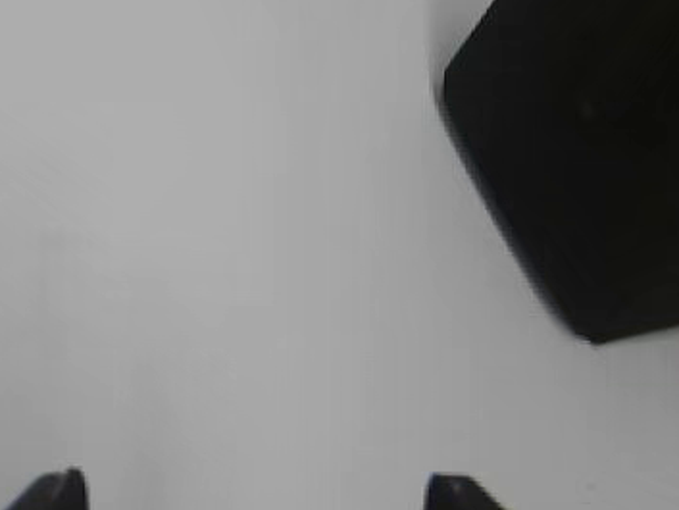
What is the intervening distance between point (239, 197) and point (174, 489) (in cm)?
14.2

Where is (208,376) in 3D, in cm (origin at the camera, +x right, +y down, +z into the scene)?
(-5.3, 4.9, 37.6)

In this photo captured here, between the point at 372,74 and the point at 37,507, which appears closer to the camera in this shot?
the point at 37,507

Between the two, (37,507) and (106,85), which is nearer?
(37,507)

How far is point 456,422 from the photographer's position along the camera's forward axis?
1.264 feet

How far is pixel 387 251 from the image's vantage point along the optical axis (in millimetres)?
428

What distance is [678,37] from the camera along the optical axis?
1.066 feet

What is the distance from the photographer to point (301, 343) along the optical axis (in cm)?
39.2

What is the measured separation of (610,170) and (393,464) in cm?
13.9

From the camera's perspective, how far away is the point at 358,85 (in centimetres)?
48.3

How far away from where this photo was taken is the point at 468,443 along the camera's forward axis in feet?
1.249

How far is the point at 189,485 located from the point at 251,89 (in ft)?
0.681

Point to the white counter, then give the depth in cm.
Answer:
[6,145], 42.2 cm

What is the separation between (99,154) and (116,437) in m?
0.140

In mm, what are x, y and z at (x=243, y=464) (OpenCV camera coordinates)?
(-37, 81, 358)

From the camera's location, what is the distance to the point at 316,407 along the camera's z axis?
37.7 centimetres

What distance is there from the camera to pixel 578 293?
409 millimetres
